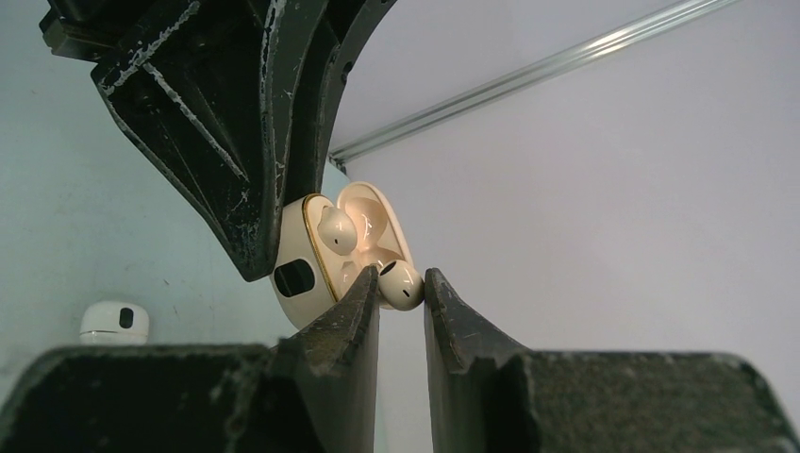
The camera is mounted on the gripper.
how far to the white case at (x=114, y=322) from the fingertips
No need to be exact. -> around 321 mm
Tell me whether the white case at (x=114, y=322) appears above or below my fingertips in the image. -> below
